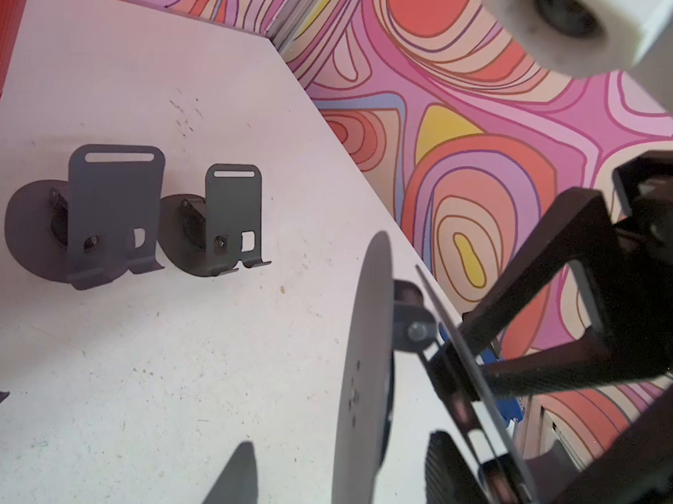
What's the camera's distance to the grey sheet-metal phone stand @ (x=81, y=247)? Write numbers in words.

two hundred fifty-two millimetres

Before I do anything, I need to know how wide the grey sheet-metal phone stand @ (x=81, y=247) is. Write numbers in words.

one hundred millimetres

